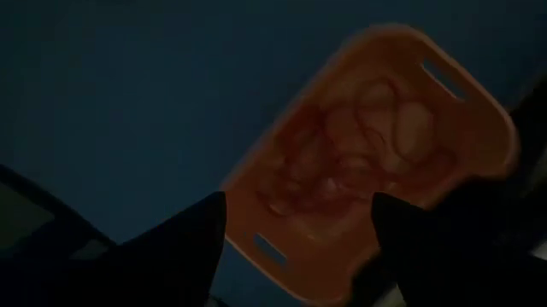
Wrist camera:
Q: lateral offset of the orange-red basket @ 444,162 from the end effector's fingertips.
Right 95 mm.
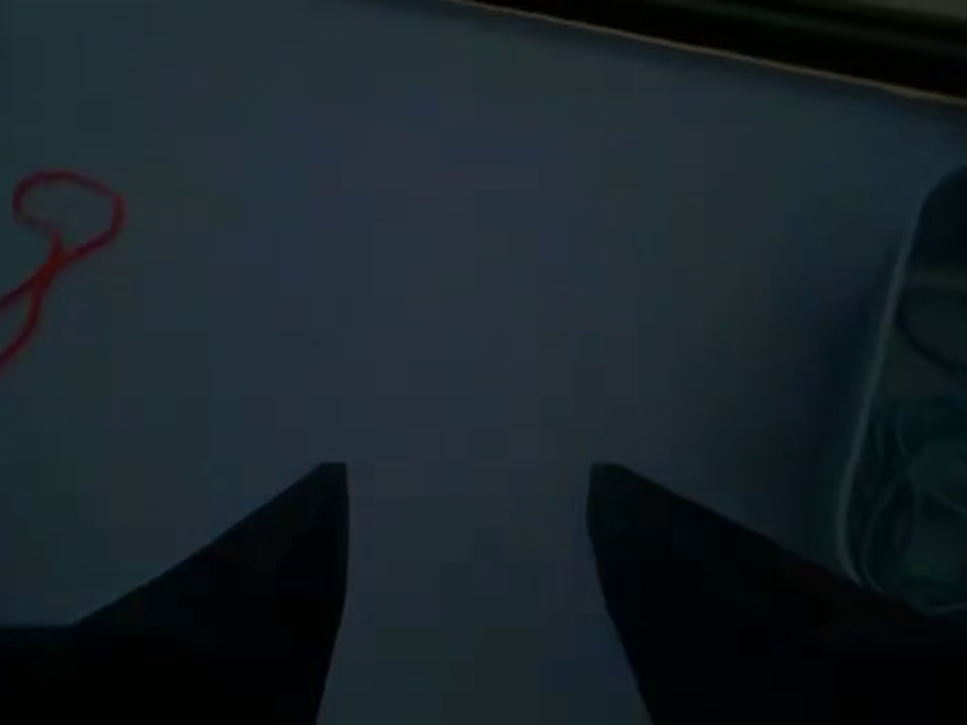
Q: lateral offset of the teal basket @ 963,412 from the end effector's fingertips.
Right 186 mm.
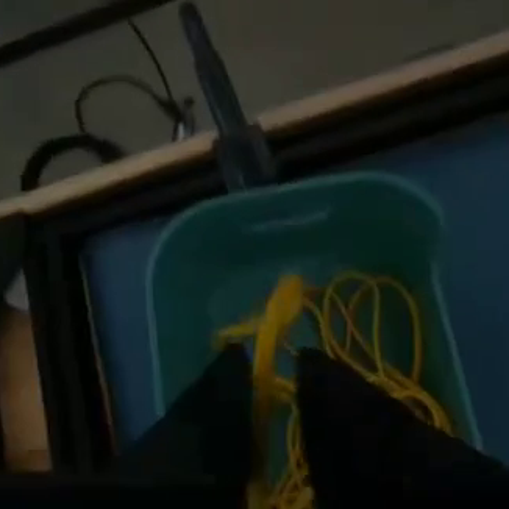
Q: lateral offset of the green basket @ 180,258 from the end effector's fingertips.
Left 31 mm.
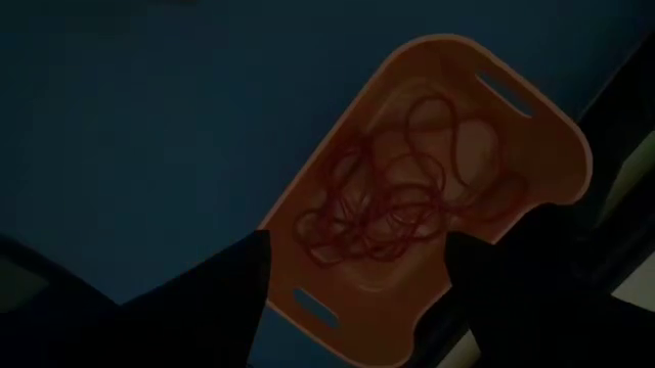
Q: lateral offset of the orange basket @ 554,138 from the end effector's fingertips.
Right 88 mm.
